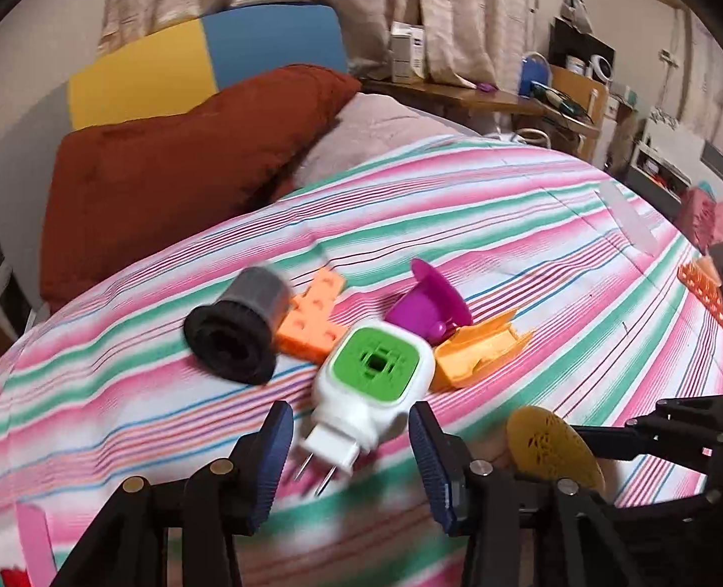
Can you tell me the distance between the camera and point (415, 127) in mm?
462

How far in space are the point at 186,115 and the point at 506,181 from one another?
0.454 meters

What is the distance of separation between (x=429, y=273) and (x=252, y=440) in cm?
13.1

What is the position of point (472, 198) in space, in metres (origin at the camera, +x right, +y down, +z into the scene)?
(0.126, -0.111, 0.325)

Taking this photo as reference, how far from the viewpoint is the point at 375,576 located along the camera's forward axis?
9.7cm

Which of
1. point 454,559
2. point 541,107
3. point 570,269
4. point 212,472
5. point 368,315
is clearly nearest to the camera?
point 212,472

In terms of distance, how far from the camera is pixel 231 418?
0.507 ft

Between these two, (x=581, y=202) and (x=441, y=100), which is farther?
(x=441, y=100)

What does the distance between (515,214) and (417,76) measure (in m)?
0.856

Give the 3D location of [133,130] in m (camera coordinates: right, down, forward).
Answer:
(-0.325, -0.252, 0.310)

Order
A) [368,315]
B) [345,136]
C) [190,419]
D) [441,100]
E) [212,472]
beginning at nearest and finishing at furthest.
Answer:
[212,472]
[190,419]
[368,315]
[345,136]
[441,100]

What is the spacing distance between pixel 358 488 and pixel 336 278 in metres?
0.133

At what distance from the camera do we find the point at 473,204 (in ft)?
1.032

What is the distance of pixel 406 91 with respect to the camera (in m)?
0.828

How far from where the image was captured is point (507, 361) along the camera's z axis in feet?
0.585

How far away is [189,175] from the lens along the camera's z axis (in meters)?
0.316

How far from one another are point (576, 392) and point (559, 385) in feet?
0.049

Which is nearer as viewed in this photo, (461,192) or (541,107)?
(461,192)

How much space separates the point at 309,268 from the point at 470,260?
5.31 inches

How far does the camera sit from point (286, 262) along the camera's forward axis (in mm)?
248

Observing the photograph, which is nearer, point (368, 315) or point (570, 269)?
point (368, 315)

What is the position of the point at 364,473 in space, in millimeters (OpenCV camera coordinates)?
(2, 90, 136)

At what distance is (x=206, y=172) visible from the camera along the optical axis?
1.068 feet
